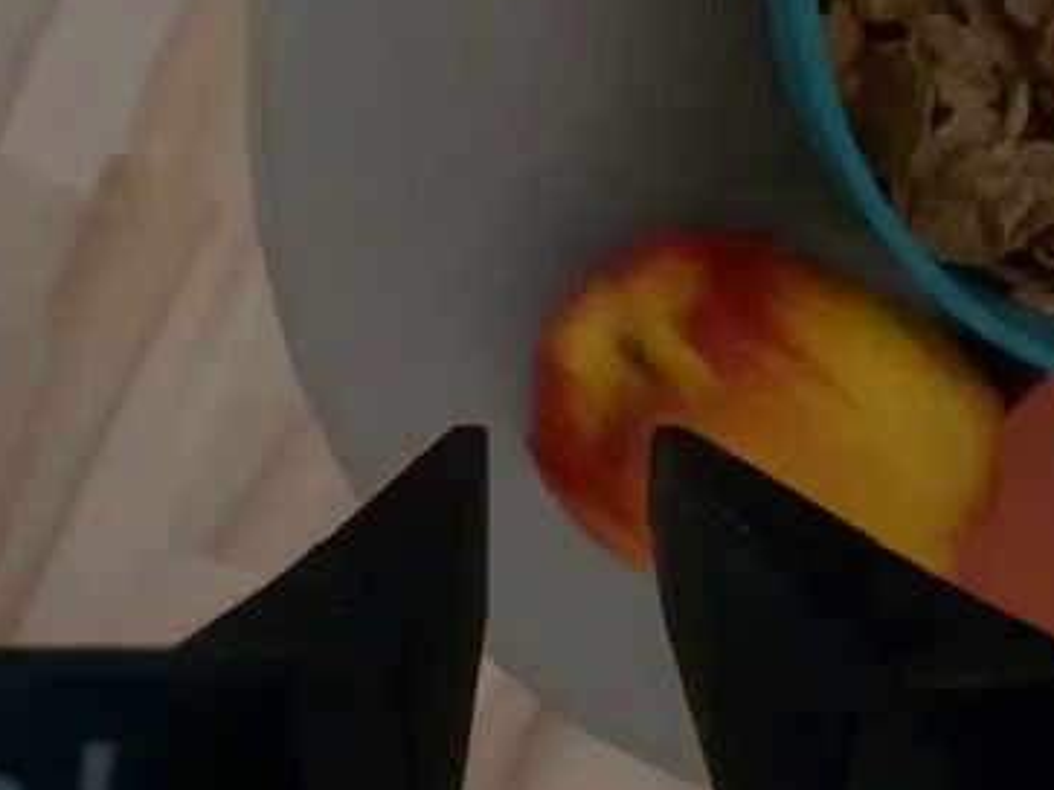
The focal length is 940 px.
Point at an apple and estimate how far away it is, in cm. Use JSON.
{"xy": [715, 344], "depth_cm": 15.4}
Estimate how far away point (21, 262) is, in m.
0.208
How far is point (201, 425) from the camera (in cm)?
22.0
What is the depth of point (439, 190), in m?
0.208
